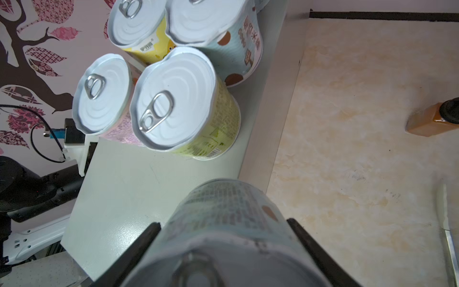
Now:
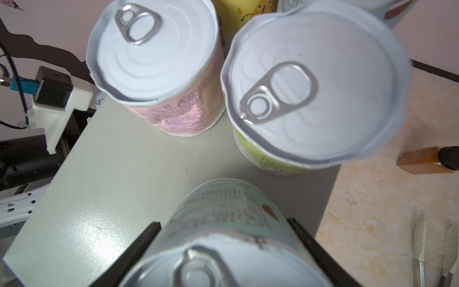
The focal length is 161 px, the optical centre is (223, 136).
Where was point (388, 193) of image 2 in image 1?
[400, 161]
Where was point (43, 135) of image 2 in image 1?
[76, 164]
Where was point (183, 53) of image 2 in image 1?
[115, 98]
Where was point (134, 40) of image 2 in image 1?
[93, 96]
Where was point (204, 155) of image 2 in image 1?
[161, 156]
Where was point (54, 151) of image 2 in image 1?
[83, 174]
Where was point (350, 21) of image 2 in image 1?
[193, 57]
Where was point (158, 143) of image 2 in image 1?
[135, 154]
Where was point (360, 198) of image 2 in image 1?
[368, 172]
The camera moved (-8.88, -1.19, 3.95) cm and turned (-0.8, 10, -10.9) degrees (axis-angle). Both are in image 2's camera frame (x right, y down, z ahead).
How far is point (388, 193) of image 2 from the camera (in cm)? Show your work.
In image 1: (400, 161)
Lens distortion: small
Corrected for the turn = (400, 161) rotated by (0.8, -10, 10.9) degrees = (341, 181)
Disparity in x = 341 − 388 = -47 px
Pixels from centre = 341 − 223 = 118 px
Depth = (focal length × move right − pixels from centre × move ahead) ÷ disparity = (161 × (-8.88) − 118 × 3.95) ÷ (-47) = (-1429.68 − 466.1) ÷ (-47) = -1895.78 ÷ (-47) = 40.3 cm
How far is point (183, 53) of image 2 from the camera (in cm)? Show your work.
In image 1: (115, 98)
Lens distortion: small, but non-square pixels can throw off triangulation
Depth ≈ 8.3 cm
